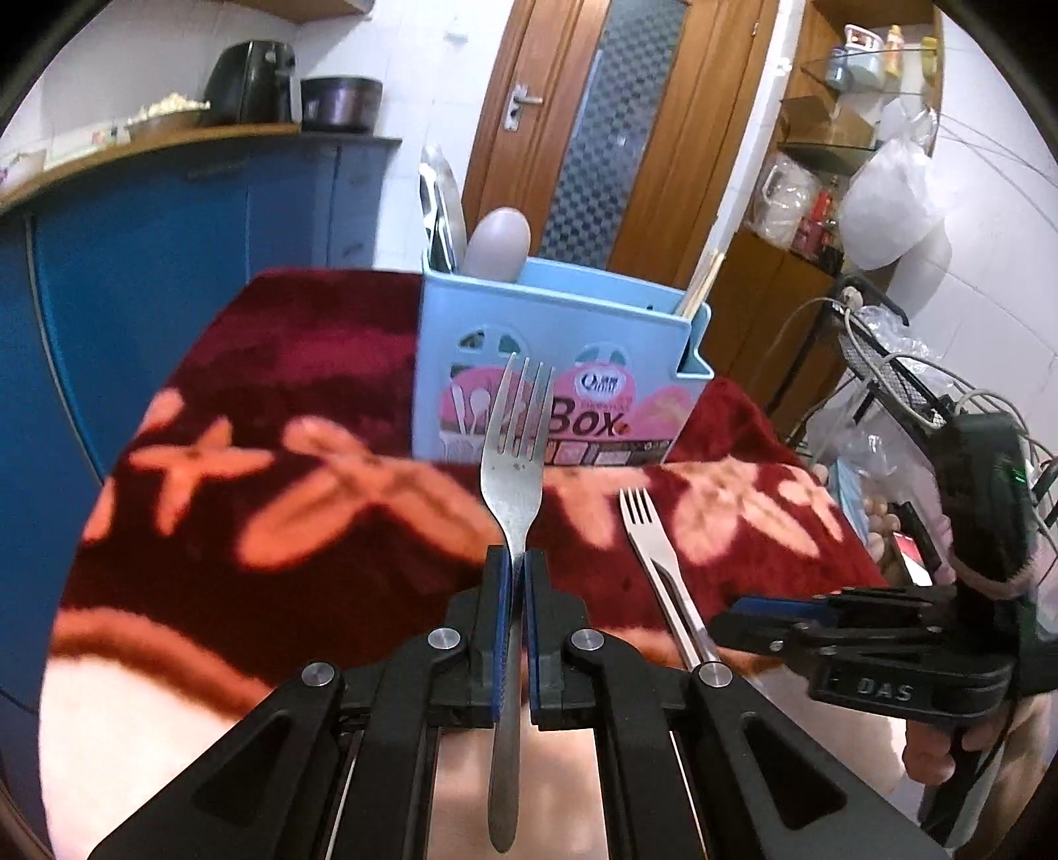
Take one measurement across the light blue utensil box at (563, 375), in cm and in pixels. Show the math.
Physical size ≈ 12.7 cm
Edge pixels: (561, 464), (567, 264)
Size in the image = √((567 − 561)² + (464 − 264)²) = 200 px
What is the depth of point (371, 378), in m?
0.286
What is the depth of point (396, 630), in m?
0.154
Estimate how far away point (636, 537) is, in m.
0.223
